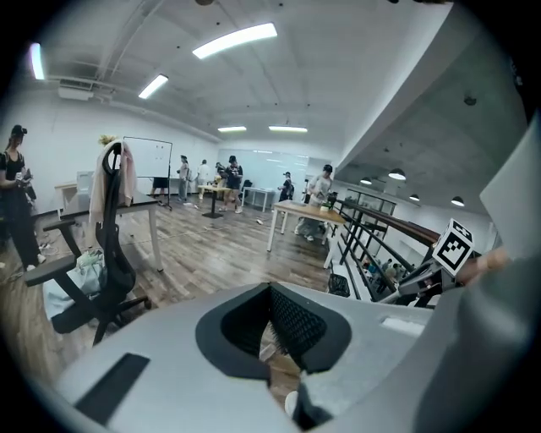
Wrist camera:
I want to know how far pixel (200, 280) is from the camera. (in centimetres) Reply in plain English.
In this image, the depth of pixel (200, 280) is roughly 115 cm.
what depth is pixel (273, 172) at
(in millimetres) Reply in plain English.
The distance from the camera to pixel (273, 172) is 5098 mm.
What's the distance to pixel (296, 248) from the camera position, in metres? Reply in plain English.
Along the camera's viewing axis, pixel (296, 248) is 2.28 m out.
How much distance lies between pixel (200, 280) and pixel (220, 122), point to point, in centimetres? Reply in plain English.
Going straight from pixel (200, 280) to pixel (220, 122) covers 643 cm.
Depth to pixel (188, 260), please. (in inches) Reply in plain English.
The z-distance from the camera to pixel (188, 260) is 55 in.
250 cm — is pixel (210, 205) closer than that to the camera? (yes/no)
no
